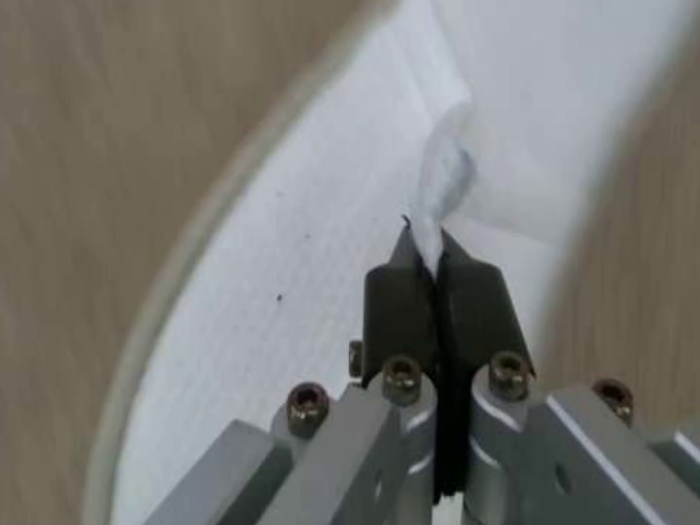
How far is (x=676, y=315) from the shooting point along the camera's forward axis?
6.15 inches

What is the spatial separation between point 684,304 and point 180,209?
0.633ft

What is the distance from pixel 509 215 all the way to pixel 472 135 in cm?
2.6

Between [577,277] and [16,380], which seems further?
[16,380]

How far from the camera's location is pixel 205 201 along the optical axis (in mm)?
197

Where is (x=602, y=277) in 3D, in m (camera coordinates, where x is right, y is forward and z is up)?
(0.092, 0.164, -0.004)

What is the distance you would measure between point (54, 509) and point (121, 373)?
0.047 metres

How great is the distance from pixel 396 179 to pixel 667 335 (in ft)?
0.344

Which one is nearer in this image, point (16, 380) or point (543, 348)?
point (543, 348)

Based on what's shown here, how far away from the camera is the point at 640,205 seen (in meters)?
0.165

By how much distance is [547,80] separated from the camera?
0.176 meters

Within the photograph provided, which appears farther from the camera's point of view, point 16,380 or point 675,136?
point 16,380

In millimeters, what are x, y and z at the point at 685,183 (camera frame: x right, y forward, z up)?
(122, 162, 22)

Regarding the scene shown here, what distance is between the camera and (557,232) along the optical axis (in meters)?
0.170

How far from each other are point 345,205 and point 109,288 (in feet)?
0.329

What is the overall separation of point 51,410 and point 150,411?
0.148ft

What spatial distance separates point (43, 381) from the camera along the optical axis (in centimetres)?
20.0

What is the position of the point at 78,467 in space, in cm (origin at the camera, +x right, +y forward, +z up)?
(-10.6, 19.3, -6.1)

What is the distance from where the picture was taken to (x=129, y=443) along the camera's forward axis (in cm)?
18.8

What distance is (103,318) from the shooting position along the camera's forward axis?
0.197 m

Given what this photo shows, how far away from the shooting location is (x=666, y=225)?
0.162m
